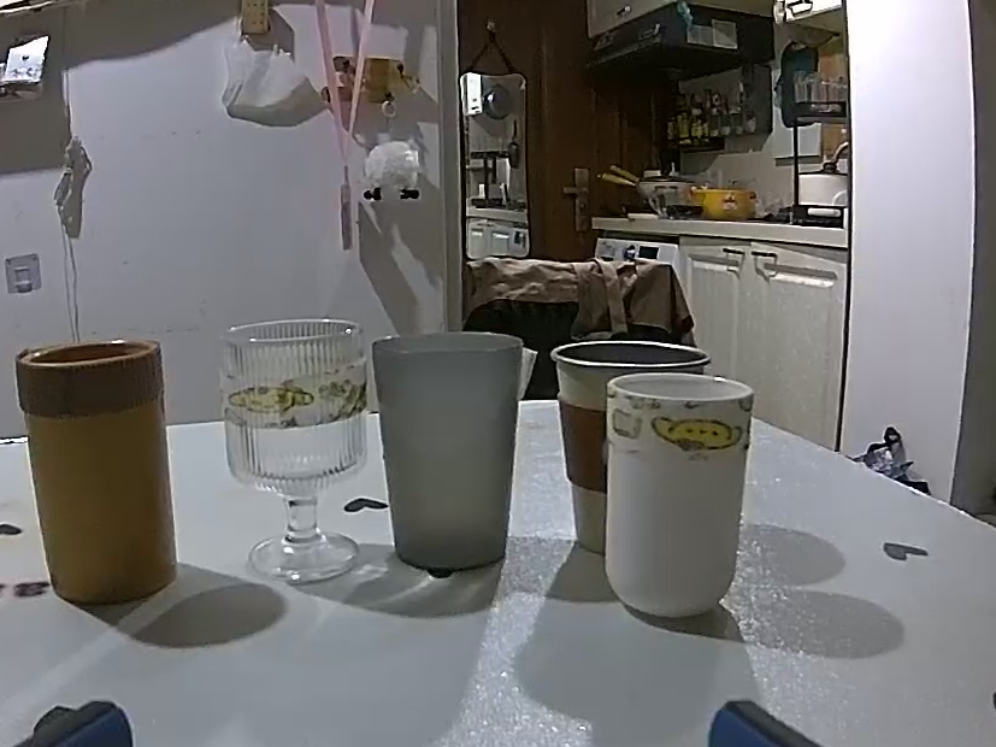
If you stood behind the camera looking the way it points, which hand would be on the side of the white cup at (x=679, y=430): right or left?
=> right
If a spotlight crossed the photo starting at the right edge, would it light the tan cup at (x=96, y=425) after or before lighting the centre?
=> after
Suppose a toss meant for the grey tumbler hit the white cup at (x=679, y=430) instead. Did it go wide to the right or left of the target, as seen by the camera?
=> right
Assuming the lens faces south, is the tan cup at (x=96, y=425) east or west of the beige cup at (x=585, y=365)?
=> east
